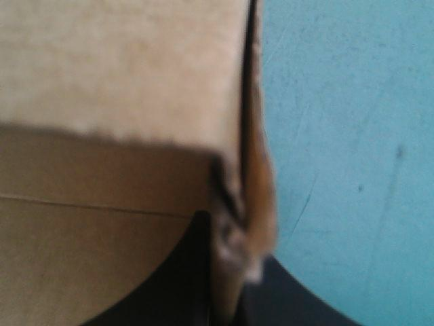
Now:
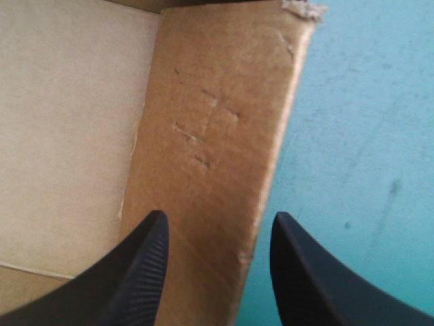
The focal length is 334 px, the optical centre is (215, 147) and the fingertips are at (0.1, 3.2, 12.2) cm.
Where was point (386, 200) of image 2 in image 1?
[393, 164]
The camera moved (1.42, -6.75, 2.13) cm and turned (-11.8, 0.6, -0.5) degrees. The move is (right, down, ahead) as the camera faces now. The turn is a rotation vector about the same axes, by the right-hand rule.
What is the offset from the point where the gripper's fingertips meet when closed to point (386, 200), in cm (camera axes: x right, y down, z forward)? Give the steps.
In image 1: (393, 164)
Lens distortion: small
Corrected for the turn = (393, 164) rotated by (11.8, -0.6, 0.5) degrees = (390, 96)
Disparity in y = 96 - 200 = -104 px
Pixels from centre = 96 - 147 = -51 px
Depth = (focal length × move down - pixels from centre × move ahead) / disparity = (334 × (-6.75) - (-51) × 2.13) / (-104) = (-2254.5 - (-108.63)) / (-104) = -2145.87 / (-104) = 20.6 cm
Right of the camera ≈ 10.4 cm
Down from the camera ≈ 3.2 cm
From the fingertips = (right, down, depth) - fingertips = (10.4, 3.2, 20.6) - (0.1, 3.2, 12.2) = (10.3, 0.0, 8.4) cm
Is that point where the fingertips would close? no
